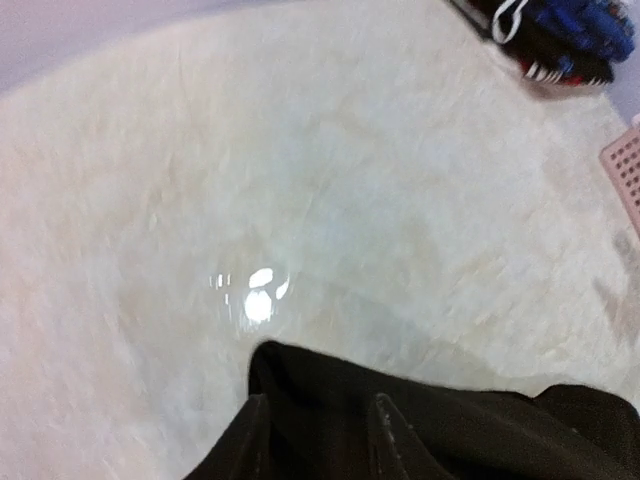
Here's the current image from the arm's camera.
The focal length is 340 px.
To land the fingertips on the black garment at x=321, y=415, translate the gripper 0.1 inches right, 5.0 inches down and 3.4 inches forward.
